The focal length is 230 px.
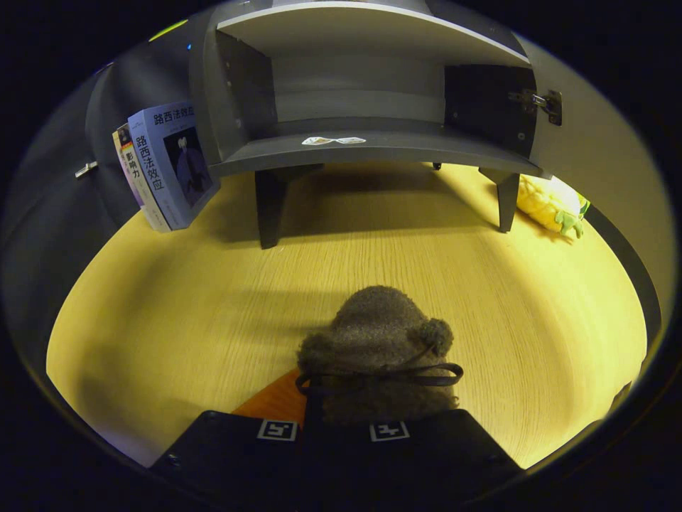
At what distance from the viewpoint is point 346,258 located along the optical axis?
24.6cm

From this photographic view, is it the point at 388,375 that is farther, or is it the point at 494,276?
the point at 494,276

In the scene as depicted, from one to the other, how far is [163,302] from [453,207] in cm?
41.9

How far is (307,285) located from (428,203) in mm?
226

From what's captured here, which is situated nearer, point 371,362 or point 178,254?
point 371,362

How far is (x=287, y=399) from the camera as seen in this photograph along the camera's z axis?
0.09m

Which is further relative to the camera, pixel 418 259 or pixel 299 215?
pixel 299 215

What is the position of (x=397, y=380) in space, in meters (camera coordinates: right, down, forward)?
(0.027, 0.066, 0.092)

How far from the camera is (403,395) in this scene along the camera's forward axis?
8.2 centimetres

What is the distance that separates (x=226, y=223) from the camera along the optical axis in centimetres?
32.0

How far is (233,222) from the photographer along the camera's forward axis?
1.050 feet

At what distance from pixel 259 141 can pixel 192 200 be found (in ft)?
0.69

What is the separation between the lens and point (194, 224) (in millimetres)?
332

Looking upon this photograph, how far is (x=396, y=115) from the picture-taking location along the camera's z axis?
39.6 centimetres

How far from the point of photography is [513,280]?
0.20 metres

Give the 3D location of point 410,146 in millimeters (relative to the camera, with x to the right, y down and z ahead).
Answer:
(59, -106, 170)

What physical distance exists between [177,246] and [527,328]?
45.9 cm

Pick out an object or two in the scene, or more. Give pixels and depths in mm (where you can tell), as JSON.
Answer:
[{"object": "grey shoe cabinet", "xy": [378, 152], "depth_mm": 168}, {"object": "fuzzy brown shoe", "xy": [378, 341]}, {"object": "small handle", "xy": [86, 168]}, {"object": "yellow plush toy", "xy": [551, 207]}, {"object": "small white sticker", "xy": [325, 140], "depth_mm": 191}, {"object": "metal hinge", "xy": [545, 102]}]
